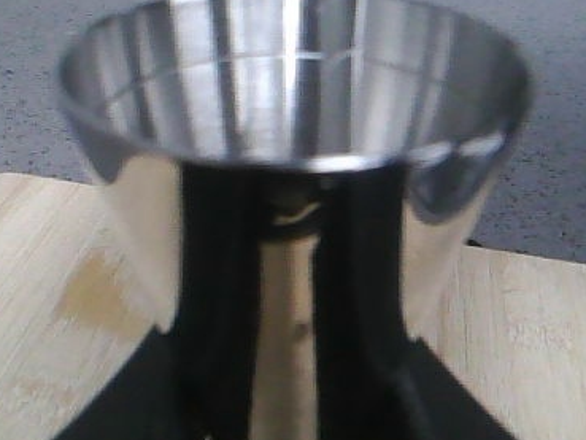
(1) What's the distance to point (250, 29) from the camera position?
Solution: 10.0 centimeters
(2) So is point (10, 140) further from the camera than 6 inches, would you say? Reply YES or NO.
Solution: YES
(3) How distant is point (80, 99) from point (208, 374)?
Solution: 3.4 centimeters
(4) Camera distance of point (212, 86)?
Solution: 10.5 centimeters
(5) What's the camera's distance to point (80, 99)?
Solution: 8.7 centimeters
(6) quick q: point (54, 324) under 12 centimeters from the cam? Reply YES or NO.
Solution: NO
